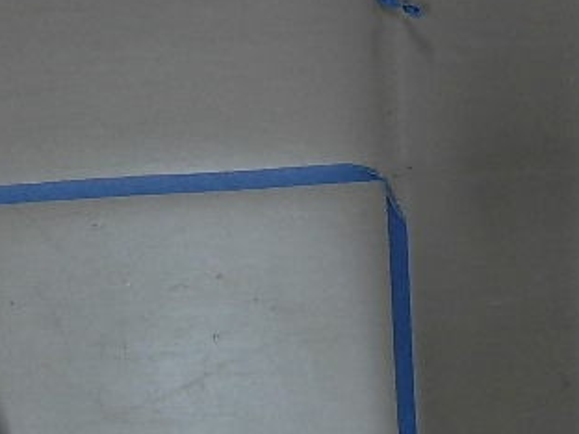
Query: What's the depth of point [25, 418] in this frame?
Result: roughly 19.0 inches
Query: From the camera, how far is point [474, 407]?
Result: roughly 18.0 inches
Query: distance point [474, 407] and point [240, 149]
Result: roughly 7.3 inches
Query: distance camera point [240, 149]
Result: roughly 17.8 inches
